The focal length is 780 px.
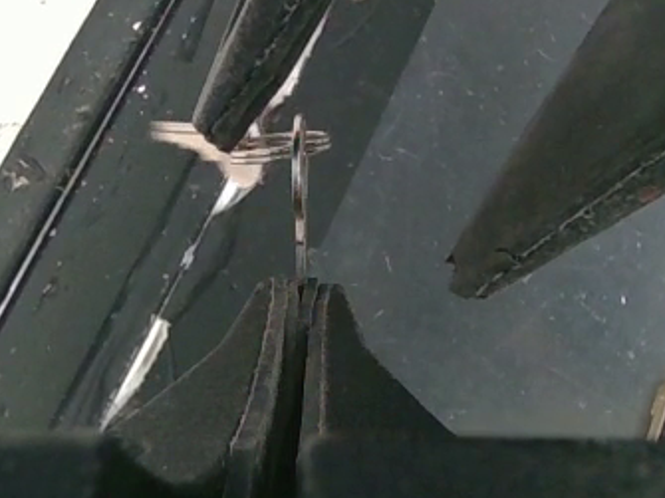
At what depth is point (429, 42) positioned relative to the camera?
1.392 ft

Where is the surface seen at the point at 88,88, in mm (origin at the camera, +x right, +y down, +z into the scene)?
(-107, -71, 338)

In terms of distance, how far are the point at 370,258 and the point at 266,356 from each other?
1.065 ft

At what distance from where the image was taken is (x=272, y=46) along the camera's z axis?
4.10 inches

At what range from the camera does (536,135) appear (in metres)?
0.129

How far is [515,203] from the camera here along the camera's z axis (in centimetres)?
12.4

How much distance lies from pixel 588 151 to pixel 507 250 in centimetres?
2.0

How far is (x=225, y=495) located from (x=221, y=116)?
0.237ft

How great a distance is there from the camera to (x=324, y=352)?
0.103 meters

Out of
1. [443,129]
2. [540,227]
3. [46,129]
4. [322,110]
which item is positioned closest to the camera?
[540,227]

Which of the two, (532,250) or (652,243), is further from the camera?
(652,243)

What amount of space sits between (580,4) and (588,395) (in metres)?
0.262

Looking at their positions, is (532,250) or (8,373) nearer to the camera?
(532,250)

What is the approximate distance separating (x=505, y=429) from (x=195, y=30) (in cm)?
31.1

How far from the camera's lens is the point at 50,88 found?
33.0 centimetres

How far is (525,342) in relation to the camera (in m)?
0.497

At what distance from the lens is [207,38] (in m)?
0.362

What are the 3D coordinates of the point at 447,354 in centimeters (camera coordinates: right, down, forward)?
(6.8, 6.2, 46.4)

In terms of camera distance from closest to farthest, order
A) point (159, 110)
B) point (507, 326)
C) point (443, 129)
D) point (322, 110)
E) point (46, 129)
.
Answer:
1. point (46, 129)
2. point (159, 110)
3. point (322, 110)
4. point (443, 129)
5. point (507, 326)

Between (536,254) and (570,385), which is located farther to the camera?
(570,385)

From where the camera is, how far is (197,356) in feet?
1.246

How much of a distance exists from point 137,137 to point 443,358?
221 millimetres

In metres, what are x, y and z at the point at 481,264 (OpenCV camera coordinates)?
(0.024, 0.002, 0.126)
